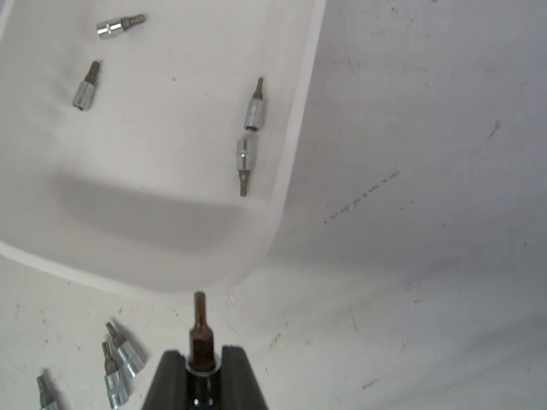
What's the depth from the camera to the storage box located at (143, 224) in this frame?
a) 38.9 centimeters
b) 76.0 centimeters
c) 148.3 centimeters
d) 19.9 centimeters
d) 19.9 centimeters
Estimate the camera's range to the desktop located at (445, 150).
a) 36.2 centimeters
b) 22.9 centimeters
b) 22.9 centimeters
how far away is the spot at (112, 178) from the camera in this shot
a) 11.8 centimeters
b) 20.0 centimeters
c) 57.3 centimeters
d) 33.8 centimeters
b) 20.0 centimeters
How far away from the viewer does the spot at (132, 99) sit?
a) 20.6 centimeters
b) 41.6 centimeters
a) 20.6 centimeters
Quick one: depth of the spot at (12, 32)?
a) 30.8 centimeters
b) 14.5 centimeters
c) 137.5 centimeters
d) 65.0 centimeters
b) 14.5 centimeters
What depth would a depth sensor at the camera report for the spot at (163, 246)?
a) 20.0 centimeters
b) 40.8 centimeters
a) 20.0 centimeters
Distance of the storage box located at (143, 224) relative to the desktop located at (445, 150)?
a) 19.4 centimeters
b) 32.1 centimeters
a) 19.4 centimeters
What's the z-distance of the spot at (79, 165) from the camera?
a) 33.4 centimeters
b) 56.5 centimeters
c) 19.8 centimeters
c) 19.8 centimeters
